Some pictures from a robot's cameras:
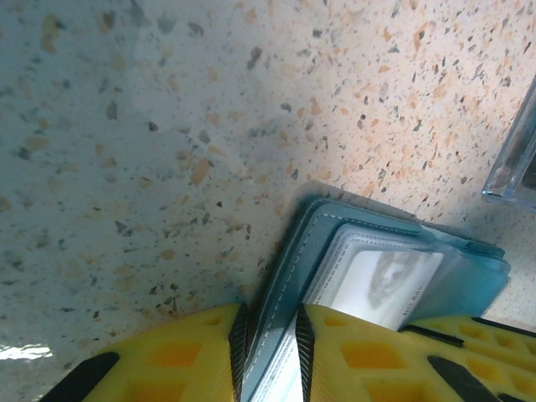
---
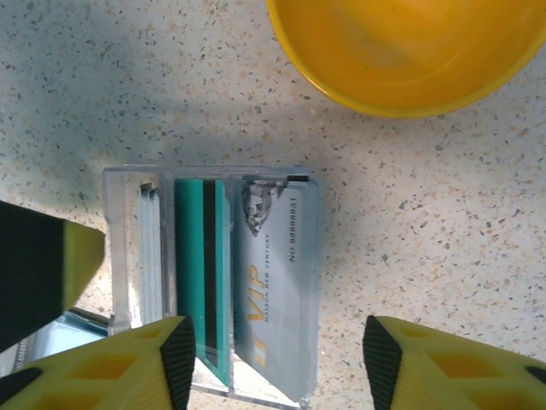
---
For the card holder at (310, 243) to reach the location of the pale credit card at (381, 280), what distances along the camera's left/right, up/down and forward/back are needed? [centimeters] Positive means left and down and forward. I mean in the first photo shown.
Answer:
-3, 2, 2
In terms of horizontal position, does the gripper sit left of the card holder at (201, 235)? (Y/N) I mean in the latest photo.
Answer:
N
